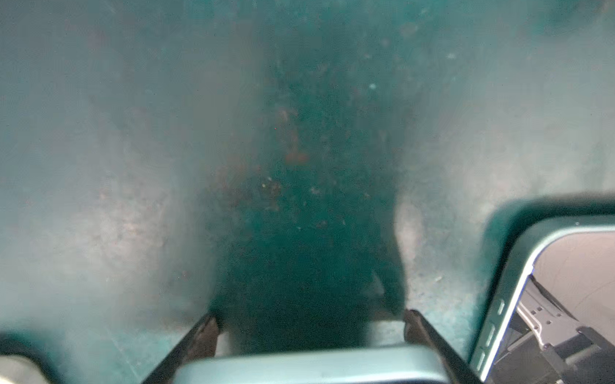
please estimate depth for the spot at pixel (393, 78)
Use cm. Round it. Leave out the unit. 7
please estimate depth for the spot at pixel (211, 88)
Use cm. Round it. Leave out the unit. 7
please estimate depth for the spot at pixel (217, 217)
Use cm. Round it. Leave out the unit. 8
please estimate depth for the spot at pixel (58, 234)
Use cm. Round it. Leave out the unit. 8
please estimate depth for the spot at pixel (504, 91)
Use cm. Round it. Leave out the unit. 7
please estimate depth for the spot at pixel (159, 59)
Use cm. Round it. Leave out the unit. 6
